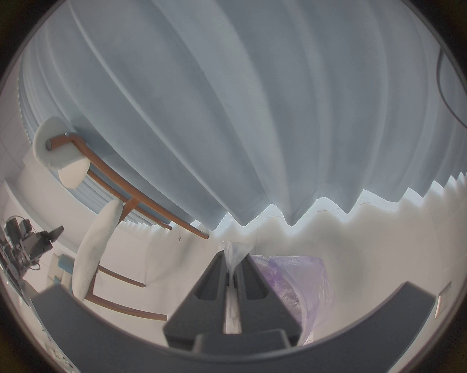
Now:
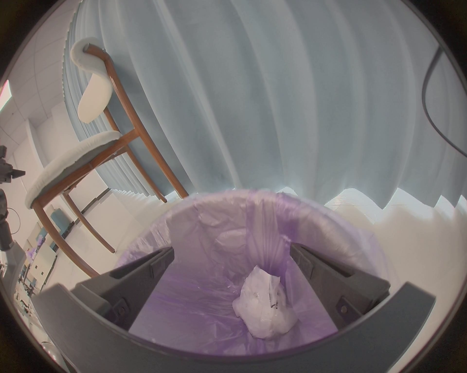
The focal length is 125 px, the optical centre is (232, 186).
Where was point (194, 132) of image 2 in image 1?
[187, 183]
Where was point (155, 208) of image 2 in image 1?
[164, 235]
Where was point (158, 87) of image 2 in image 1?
[141, 155]
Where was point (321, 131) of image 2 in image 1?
[291, 186]
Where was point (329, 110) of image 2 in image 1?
[297, 170]
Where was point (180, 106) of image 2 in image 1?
[168, 166]
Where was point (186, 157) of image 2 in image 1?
[186, 202]
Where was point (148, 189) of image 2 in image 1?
[148, 220]
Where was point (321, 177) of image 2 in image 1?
[295, 206]
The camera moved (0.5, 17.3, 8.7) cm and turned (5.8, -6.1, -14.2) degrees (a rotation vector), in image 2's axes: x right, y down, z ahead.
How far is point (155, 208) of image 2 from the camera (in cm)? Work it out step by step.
Match in image 1: (164, 235)
Lens distortion: too large to triangulate
Estimated depth ≈ 70.2 cm
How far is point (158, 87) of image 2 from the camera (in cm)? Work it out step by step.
Match in image 1: (141, 155)
Lens distortion: too large to triangulate
Estimated depth ≈ 27.8 cm
